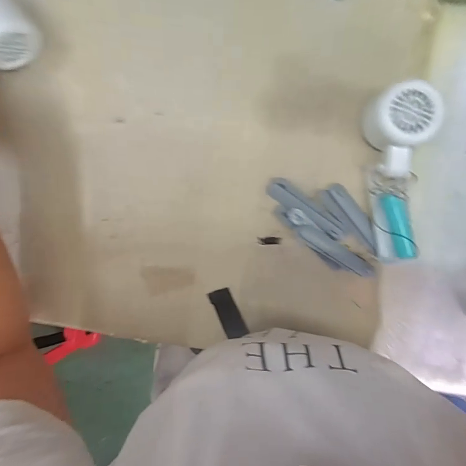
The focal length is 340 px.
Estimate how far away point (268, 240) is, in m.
0.366
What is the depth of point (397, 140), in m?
0.302
